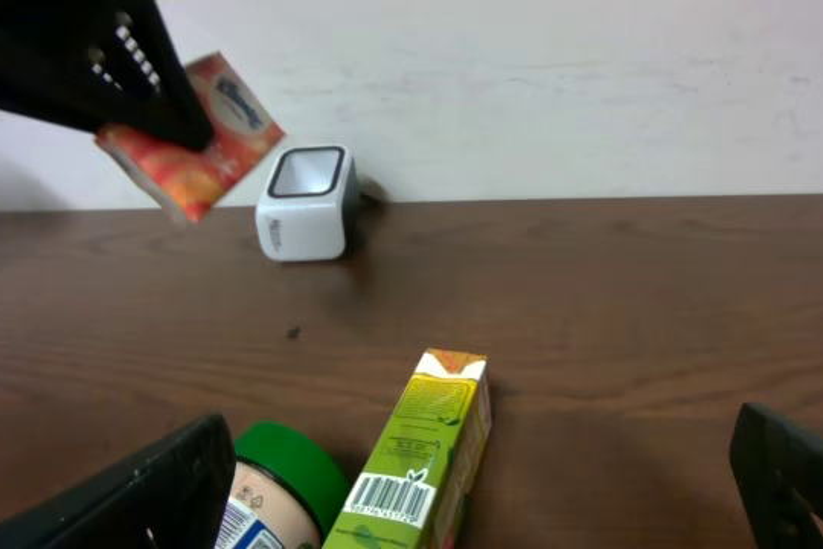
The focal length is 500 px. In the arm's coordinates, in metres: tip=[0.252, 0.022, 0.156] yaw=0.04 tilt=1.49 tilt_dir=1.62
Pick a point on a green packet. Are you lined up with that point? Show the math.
Green packet: at (412, 487)
Going straight down, the gripper lands: below the image
Error right in the image ~ -0.034 m
Error up in the image ~ 0.071 m
Image right, in the arm's axes = (cos(yaw), sin(yaw)) = (cos(0.04), sin(0.04)) = (0.999, 0.040)
Image up, in the arm's axes = (-sin(yaw), cos(yaw)) = (-0.040, 0.999)
Move = error right * image right + error up * image up = -0.034 * (0.999, 0.040) + 0.071 * (-0.040, 0.999) = (-0.037, 0.070) m
New position = tip + move = (0.252, 0.022) + (-0.037, 0.070) = (0.215, 0.092) m
Length of the move = sqrt((-0.037)**2 + 0.070**2) = 0.079 m
Lined up (within 0.02 m)? 0.079 >= 0.02, so no
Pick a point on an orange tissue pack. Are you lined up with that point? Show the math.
Orange tissue pack: at (182, 176)
Going straight down, the gripper lands: below the image
Error right in the image ~ -0.135 m
Error up in the image ~ 0.155 m
Image right, in the arm's axes = (cos(yaw), sin(yaw)) = (cos(0.04), sin(0.04)) = (0.999, 0.040)
Image up, in the arm's axes = (-sin(yaw), cos(yaw)) = (-0.040, 0.999)
Move = error right * image right + error up * image up = -0.135 * (0.999, 0.040) + 0.155 * (-0.040, 0.999) = (-0.141, 0.149) m
New position = tip + move = (0.252, 0.022) + (-0.141, 0.149) = (0.111, 0.171) m
Length of the move = sqrt((-0.141)**2 + 0.149**2) = 0.205 m
Lined up (within 0.02 m)? 0.205 >= 0.02, so no
